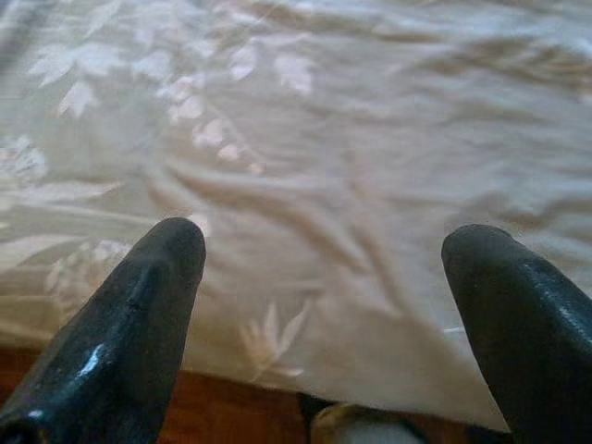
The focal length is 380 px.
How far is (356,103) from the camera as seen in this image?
0.951ft

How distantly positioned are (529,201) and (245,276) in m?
0.216

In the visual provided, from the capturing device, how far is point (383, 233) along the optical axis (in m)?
0.266

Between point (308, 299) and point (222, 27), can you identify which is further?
point (222, 27)

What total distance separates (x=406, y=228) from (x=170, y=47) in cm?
23.4

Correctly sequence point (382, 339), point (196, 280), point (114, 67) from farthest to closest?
point (114, 67)
point (382, 339)
point (196, 280)

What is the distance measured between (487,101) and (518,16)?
0.089 meters

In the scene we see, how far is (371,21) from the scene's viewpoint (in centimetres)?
30.8

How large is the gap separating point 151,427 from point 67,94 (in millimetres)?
299

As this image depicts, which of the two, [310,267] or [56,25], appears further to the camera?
[56,25]

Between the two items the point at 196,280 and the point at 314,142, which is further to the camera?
the point at 314,142

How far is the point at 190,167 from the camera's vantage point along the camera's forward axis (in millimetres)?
277

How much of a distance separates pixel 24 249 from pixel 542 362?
12.21 inches

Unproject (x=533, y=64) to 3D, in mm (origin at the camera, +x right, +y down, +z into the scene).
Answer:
(194, -129, 300)

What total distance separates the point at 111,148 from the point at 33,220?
7.5 cm

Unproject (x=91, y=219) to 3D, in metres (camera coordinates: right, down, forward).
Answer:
(-0.148, -0.002, 0.268)

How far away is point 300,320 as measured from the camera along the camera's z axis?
0.262 metres

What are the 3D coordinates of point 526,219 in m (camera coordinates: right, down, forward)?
(0.170, -0.002, 0.271)

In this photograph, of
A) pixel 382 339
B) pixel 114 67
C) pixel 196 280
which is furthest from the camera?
pixel 114 67

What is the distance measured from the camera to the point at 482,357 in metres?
0.084

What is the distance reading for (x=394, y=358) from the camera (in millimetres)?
261

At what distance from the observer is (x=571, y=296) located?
64 mm

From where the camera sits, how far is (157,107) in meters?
0.288
